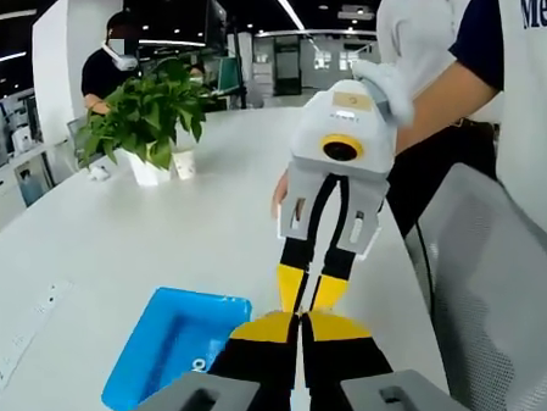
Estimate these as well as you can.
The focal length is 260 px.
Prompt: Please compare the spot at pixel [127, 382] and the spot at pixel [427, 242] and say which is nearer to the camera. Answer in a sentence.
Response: For the spot at pixel [127, 382] versus the spot at pixel [427, 242], closer to the camera is the spot at pixel [127, 382].

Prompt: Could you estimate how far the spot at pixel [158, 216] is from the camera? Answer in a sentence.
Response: The spot at pixel [158, 216] is at a depth of 21.0 inches.

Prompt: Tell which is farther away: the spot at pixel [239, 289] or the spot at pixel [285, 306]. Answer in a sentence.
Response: For the spot at pixel [239, 289] versus the spot at pixel [285, 306], the deeper object is the spot at pixel [239, 289].

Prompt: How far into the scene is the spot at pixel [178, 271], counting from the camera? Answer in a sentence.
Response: From the lens, the spot at pixel [178, 271] is about 15.0 inches away.

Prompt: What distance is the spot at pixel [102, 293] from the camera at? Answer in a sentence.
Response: The camera depth at the spot at pixel [102, 293] is 13.1 inches.

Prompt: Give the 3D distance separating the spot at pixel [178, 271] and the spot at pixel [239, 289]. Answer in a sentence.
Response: The actual distance between the spot at pixel [178, 271] and the spot at pixel [239, 289] is close to 4.4 inches.

